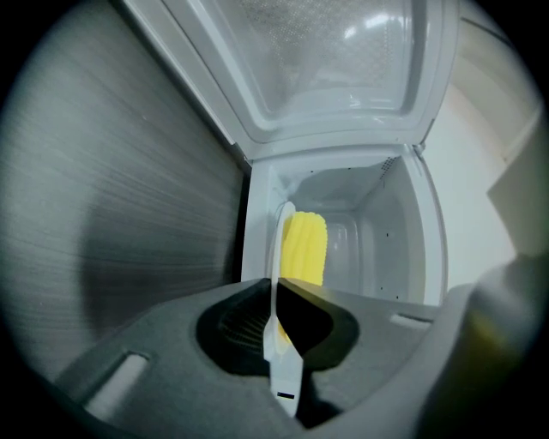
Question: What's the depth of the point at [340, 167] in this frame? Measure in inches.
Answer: 6.3 inches

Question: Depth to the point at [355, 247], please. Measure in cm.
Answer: 33.2 centimeters

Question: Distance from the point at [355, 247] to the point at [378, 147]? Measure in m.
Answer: 0.294 meters

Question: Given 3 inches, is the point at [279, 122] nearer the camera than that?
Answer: no

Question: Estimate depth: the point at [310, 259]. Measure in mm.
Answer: 128 millimeters

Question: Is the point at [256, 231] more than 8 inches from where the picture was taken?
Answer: no

